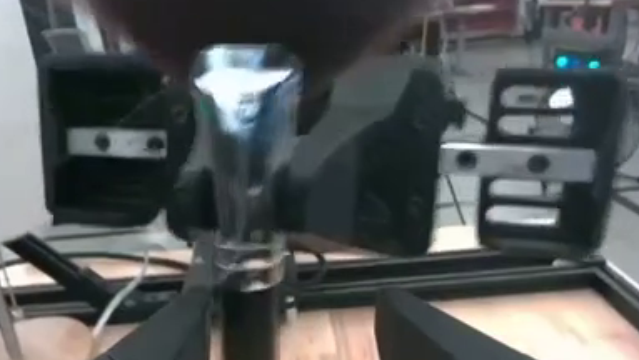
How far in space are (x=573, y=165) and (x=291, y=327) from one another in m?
0.416

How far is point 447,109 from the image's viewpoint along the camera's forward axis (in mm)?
169

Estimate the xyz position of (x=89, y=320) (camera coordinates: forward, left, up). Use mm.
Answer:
(552, 250, -153)

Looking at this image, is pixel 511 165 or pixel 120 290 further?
pixel 120 290

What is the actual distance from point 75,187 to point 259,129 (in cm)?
12.5

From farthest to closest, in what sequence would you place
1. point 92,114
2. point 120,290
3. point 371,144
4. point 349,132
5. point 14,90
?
point 120,290, point 14,90, point 92,114, point 371,144, point 349,132

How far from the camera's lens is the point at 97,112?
0.187 m

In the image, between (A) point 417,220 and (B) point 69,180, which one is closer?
(A) point 417,220

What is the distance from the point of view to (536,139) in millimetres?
179

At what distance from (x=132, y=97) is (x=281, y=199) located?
0.110m

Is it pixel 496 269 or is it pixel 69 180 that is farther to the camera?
pixel 496 269

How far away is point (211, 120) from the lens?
0.309ft

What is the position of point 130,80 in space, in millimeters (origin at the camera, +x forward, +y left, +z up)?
(186, 67, 35)

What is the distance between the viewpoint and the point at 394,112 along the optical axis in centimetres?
15.7

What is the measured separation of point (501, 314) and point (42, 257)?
467 millimetres

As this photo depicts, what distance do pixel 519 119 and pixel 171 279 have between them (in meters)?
0.497

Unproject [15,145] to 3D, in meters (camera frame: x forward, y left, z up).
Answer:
(0.362, 0.217, 0.025)

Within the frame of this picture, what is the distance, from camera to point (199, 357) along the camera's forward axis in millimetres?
86

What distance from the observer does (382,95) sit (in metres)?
0.151

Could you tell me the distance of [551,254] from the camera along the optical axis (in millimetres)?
177

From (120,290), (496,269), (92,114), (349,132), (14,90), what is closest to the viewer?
(349,132)

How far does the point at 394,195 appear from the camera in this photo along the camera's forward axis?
0.535 feet

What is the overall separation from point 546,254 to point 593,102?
4.7 centimetres
